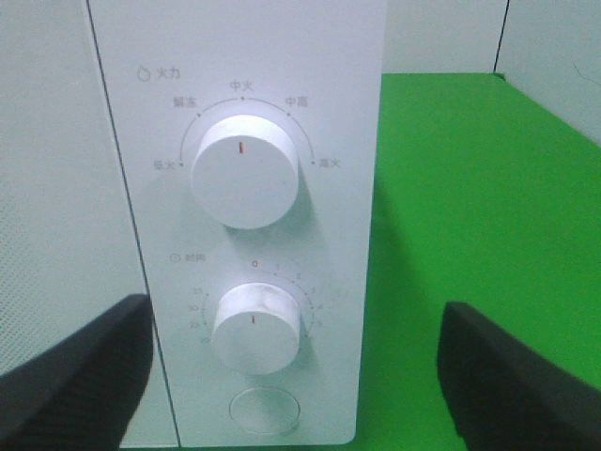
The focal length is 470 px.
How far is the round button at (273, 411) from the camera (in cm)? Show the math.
Actual size ≈ 3.5 cm
Edge pixels: (229, 411), (300, 411)
Size in pixels = 300 − 229 = 71 px
Depth = focal length × actual size ÷ size in pixels = 470 × 3.5 ÷ 71 = 23.2 cm
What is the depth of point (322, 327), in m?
0.21
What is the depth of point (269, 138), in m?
0.16
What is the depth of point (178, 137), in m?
0.17
